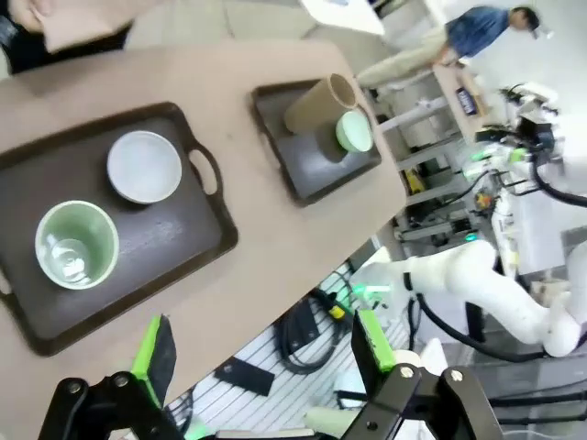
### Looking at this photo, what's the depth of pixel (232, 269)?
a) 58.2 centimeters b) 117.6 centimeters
a

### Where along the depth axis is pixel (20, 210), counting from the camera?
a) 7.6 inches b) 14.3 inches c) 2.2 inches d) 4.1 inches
b

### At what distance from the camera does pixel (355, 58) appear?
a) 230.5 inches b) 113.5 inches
b

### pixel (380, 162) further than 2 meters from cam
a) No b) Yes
a

